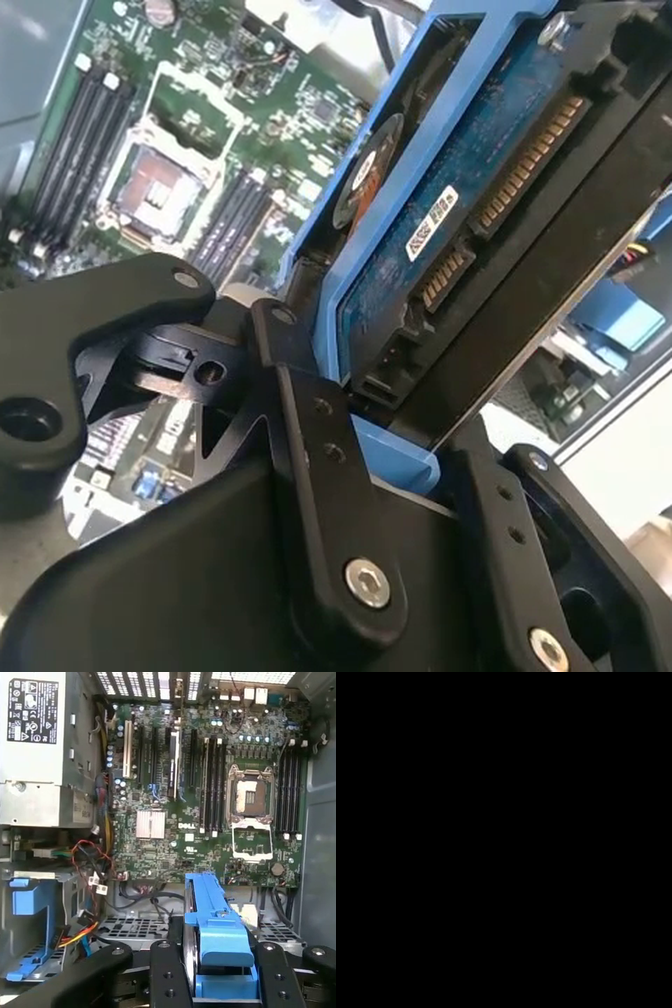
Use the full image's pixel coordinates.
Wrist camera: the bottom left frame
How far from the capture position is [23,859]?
337mm

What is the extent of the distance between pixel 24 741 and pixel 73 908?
0.646ft

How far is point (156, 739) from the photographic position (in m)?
0.443

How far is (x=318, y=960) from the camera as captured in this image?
98mm

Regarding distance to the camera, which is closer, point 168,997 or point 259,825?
point 168,997

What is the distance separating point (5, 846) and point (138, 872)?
0.634 feet

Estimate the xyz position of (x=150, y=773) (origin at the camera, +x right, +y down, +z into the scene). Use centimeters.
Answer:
(-2.8, -10.5, 44.4)

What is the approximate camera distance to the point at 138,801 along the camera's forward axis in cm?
44.7

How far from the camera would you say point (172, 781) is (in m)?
0.374

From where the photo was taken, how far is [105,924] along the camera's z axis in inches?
16.72

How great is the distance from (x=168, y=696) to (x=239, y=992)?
430mm

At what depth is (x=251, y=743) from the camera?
0.441 meters

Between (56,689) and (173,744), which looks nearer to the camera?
(56,689)

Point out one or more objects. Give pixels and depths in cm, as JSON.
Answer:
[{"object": "empty processor socket", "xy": [249, 798], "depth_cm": 44.4}]

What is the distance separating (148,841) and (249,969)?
0.358m

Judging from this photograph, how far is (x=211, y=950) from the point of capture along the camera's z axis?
0.317 ft

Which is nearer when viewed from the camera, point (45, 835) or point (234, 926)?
point (234, 926)

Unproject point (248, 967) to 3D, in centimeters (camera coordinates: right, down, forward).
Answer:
(2.9, 4.6, 9.9)
